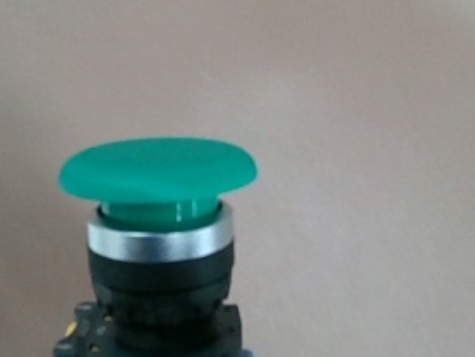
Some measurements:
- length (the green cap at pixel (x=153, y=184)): 0.036 meters.
